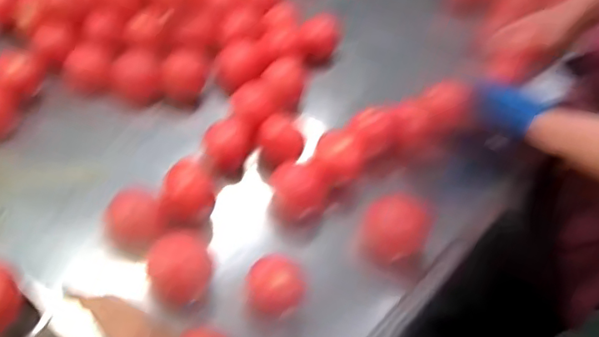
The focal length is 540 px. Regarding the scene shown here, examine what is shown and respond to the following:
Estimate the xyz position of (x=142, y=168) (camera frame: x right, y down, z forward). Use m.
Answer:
(-0.236, -0.001, 0.782)

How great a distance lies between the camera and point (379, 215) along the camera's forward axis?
2.457ft

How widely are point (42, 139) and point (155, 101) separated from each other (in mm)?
179

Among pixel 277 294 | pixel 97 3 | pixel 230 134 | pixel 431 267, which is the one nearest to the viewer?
pixel 277 294

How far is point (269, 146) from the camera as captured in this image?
0.788 m

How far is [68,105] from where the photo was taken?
0.799 m

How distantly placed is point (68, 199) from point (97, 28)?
0.298 m

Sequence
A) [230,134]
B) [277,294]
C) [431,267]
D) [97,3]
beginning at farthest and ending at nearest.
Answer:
[97,3]
[230,134]
[431,267]
[277,294]

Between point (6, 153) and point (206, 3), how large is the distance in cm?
40.7

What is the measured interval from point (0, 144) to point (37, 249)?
19.1 cm

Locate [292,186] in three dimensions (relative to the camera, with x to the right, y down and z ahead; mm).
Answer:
(-11, 25, 758)

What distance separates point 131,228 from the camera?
0.662 meters

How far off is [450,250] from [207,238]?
0.317 meters

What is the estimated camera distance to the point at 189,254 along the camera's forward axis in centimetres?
63.1

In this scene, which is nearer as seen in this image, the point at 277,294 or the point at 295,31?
the point at 277,294

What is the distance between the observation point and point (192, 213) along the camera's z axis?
0.692m

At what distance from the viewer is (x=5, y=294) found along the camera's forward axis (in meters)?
0.471

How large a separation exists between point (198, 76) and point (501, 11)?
580mm

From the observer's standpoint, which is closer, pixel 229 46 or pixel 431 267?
pixel 431 267

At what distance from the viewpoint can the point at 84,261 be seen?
2.255ft

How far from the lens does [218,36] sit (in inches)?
34.64

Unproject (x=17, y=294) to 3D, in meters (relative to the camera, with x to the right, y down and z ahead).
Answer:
(-0.268, 0.119, 0.480)

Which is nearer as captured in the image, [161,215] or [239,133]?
[161,215]
